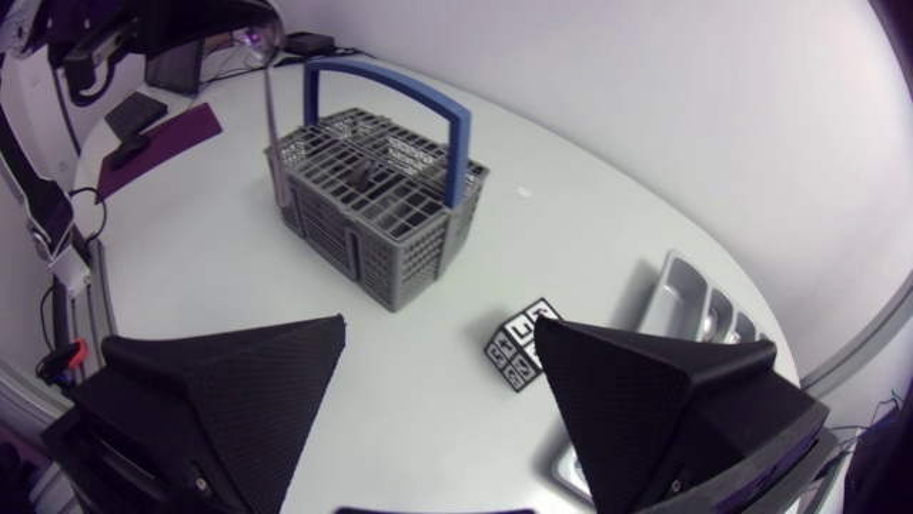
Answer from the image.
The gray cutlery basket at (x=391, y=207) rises 15.9 cm from the table.
